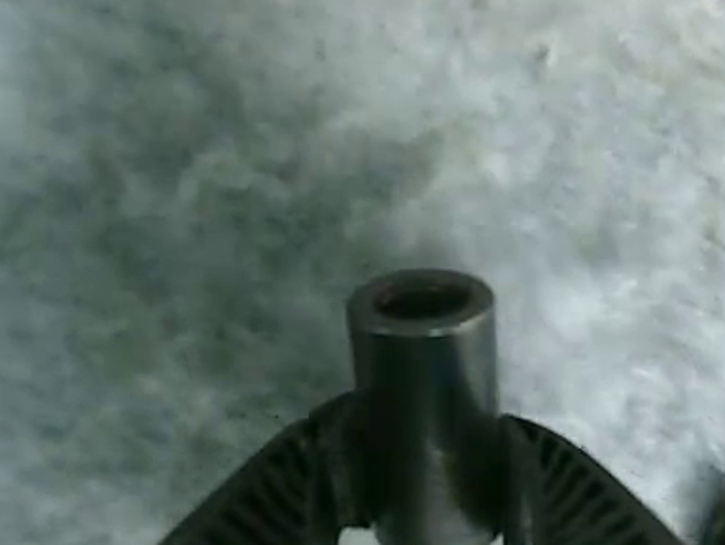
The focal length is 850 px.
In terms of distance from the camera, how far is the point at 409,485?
0.105m

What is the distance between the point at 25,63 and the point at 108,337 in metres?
0.044

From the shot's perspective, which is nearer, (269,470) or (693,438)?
(269,470)

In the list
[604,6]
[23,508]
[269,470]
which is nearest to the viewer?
[269,470]

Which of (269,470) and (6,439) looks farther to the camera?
(6,439)

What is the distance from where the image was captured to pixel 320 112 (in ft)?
0.466

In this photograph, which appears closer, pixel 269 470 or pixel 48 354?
pixel 269 470

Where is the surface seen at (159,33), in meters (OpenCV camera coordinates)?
(-0.032, -0.038, 0.141)

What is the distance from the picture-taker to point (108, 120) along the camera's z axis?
0.138m

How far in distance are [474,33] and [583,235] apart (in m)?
0.040

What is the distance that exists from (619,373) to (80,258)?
3.45 inches

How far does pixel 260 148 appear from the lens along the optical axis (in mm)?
140

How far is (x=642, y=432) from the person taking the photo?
14.0 centimetres

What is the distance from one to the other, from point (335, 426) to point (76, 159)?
60 mm

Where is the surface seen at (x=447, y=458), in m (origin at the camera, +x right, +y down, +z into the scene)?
(0.010, 0.023, 0.103)

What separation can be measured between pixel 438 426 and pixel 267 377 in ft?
0.135

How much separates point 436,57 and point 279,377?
60 millimetres

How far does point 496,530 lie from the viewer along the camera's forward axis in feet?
0.368

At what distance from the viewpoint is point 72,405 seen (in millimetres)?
132

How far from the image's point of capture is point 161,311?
5.31 inches

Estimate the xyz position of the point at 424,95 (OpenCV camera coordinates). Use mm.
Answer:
(11, -30, 145)

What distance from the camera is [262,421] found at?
0.441 ft

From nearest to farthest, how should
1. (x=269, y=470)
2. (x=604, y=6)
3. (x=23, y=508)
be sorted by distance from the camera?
(x=269, y=470) → (x=23, y=508) → (x=604, y=6)
